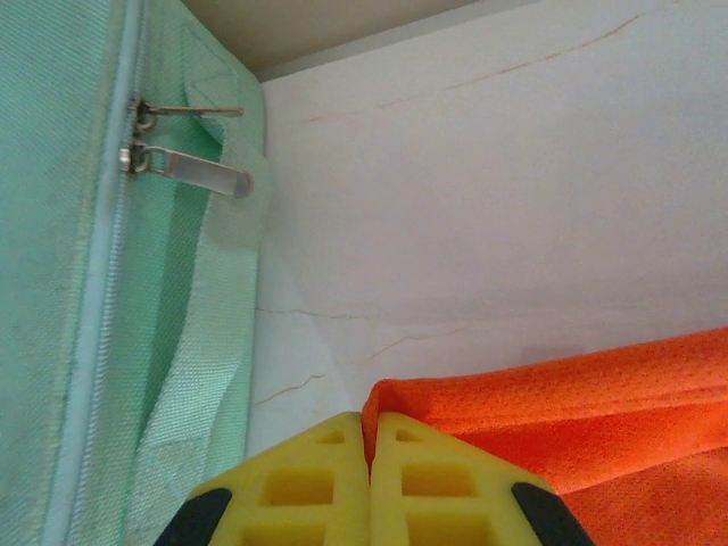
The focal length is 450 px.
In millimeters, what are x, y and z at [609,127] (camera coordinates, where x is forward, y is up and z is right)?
(166, 54, 91)

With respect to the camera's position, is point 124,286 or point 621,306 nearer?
point 124,286

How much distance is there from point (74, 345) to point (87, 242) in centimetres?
2.9

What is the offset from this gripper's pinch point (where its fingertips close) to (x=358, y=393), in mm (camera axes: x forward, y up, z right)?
(86, -14, -4)

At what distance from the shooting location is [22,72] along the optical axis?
15.4 centimetres

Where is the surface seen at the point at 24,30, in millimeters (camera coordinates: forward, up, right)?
(156, 85, -120)

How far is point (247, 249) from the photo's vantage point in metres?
0.167

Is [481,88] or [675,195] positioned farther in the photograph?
[481,88]

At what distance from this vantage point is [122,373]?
127 mm

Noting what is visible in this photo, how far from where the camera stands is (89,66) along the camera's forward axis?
0.140 meters

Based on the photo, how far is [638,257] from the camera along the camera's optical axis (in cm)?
15.4

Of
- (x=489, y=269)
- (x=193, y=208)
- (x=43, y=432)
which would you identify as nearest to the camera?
(x=43, y=432)

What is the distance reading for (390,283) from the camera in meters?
0.185

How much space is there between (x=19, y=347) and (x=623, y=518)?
0.180 meters

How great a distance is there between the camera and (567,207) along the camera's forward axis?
0.543ft

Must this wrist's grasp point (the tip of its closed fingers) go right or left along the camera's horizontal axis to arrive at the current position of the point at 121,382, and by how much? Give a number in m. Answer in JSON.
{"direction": "left", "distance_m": 0.071}

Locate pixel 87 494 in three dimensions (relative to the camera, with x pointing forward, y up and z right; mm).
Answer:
(117, -58, -73)

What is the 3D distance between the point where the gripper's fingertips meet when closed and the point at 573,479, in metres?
0.068

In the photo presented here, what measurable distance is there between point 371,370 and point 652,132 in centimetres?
13.7

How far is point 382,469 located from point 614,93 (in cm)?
16.7

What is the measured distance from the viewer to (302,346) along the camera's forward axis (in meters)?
0.193

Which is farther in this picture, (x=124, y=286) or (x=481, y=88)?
(x=481, y=88)

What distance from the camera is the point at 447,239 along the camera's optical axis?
180 mm

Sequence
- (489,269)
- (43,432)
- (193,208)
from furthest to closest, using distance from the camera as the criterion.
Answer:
1. (489,269)
2. (193,208)
3. (43,432)

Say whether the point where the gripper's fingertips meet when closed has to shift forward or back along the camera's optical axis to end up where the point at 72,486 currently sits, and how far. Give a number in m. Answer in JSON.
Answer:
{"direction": "forward", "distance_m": 0.020}

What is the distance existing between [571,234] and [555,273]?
0.051ft

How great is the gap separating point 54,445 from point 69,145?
0.088 metres
